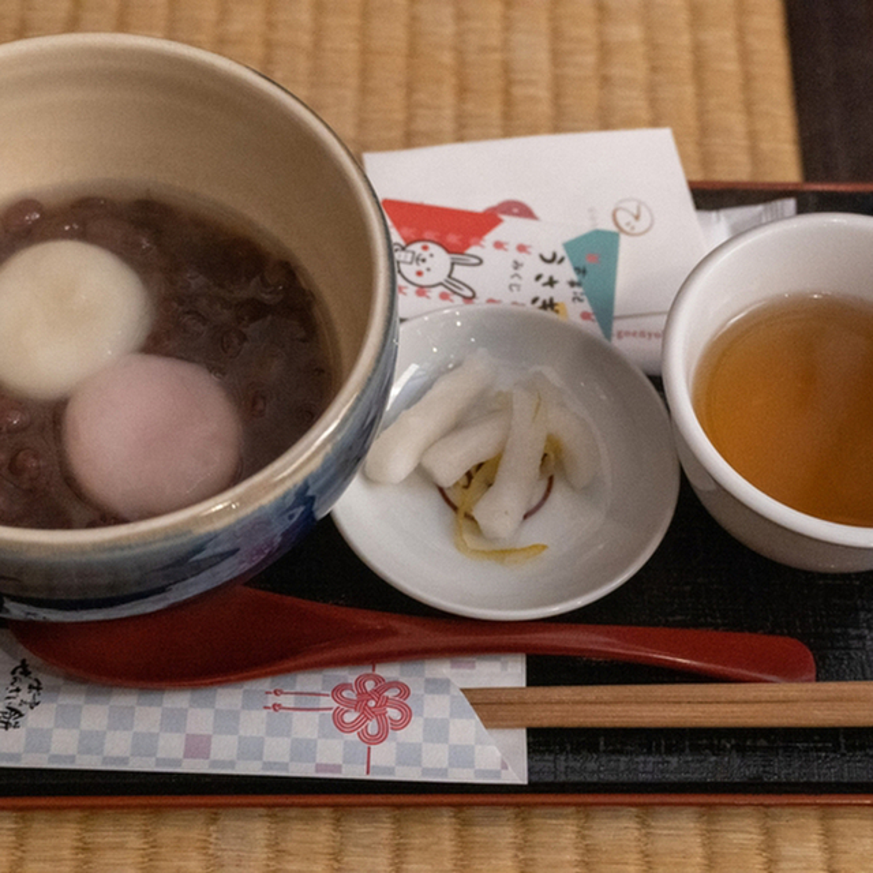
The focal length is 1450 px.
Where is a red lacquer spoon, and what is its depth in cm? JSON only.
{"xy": [364, 640], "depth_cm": 31.6}
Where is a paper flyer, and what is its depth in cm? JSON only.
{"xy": [544, 228], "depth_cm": 38.7}
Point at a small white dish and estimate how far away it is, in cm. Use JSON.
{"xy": [565, 519], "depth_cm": 34.5}
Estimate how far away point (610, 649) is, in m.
0.32
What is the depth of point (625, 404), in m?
0.36
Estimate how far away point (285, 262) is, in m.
0.31
